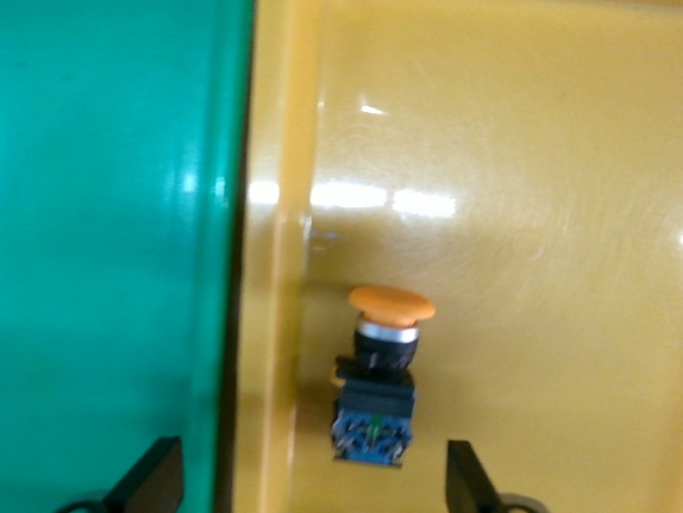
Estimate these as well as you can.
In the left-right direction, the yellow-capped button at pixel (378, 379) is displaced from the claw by 0.025 m to the right.
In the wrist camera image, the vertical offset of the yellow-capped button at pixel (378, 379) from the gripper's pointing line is 0.012 m up.
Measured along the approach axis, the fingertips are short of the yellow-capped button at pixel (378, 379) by 0.046 m.
